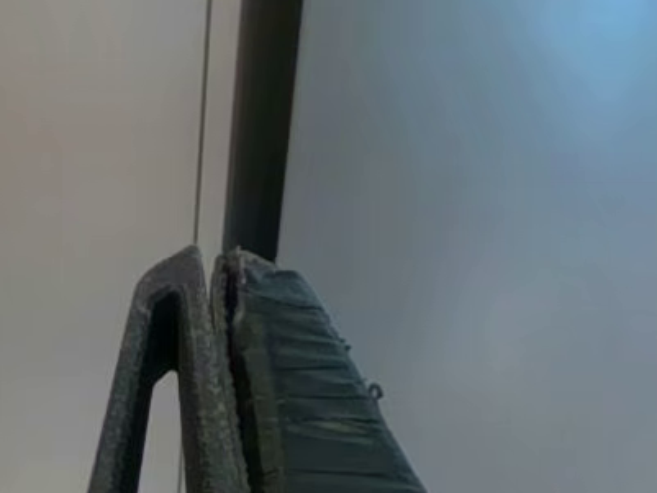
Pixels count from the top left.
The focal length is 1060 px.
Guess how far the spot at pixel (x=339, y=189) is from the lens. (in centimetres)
About 57.2 cm.
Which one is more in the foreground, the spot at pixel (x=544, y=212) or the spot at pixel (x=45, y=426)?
The spot at pixel (x=544, y=212), it seems.
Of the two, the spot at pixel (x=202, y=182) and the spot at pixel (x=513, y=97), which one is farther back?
The spot at pixel (x=202, y=182) is further.
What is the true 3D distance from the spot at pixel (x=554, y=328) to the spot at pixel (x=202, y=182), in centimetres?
Approximately 22.7 cm.
